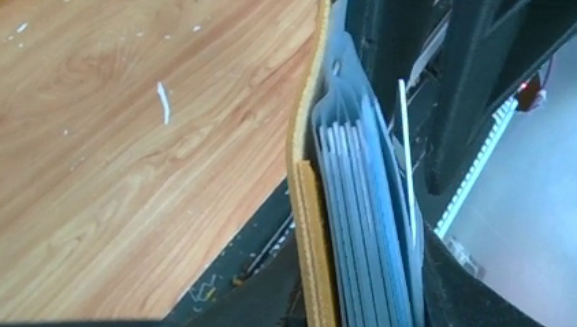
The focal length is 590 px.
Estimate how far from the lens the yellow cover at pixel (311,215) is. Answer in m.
0.090 m
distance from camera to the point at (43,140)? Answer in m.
0.428 m
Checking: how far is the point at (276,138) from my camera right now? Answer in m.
0.508 m
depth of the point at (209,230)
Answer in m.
0.466 m
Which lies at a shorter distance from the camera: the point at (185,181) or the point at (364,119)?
the point at (364,119)
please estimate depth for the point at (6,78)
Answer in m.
0.426 m
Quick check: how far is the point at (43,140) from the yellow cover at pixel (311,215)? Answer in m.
0.377 m
